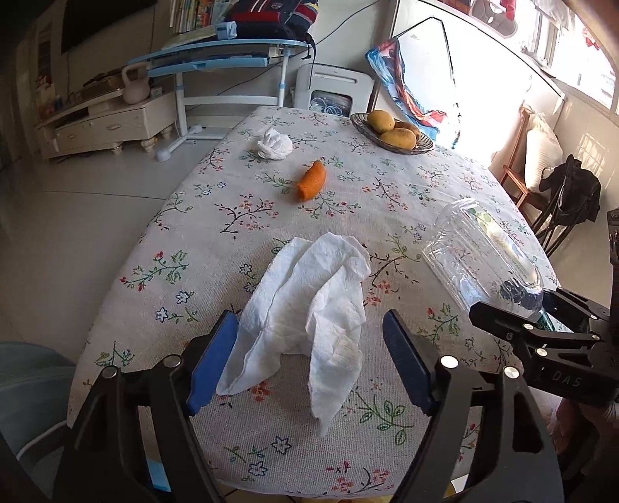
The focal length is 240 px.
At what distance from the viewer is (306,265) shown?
144 mm

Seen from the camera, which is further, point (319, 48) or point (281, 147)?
point (319, 48)

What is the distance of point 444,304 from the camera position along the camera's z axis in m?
0.157

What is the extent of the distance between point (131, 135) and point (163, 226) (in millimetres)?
1331

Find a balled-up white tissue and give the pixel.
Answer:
[274,144]

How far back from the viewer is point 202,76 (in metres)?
1.000

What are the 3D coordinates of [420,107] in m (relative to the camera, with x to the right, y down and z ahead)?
(0.521, -0.670, 0.878)

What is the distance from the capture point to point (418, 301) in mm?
156

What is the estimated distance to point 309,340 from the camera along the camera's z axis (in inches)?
4.57

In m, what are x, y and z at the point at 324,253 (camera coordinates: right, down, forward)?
(0.010, 0.001, 0.149)

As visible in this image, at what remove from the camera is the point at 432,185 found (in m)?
0.275

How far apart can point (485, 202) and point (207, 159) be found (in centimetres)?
38.1

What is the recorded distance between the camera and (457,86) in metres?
0.770

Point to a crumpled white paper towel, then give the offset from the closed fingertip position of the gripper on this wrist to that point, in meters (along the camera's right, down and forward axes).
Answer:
(306, 310), offset (-0.001, -0.002, -0.001)

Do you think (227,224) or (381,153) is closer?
(227,224)

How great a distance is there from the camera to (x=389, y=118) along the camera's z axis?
353 millimetres

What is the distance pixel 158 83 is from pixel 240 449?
163.5 centimetres

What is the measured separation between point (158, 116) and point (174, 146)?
214mm

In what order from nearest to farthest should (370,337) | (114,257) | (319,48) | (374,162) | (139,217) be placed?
(370,337), (374,162), (114,257), (139,217), (319,48)
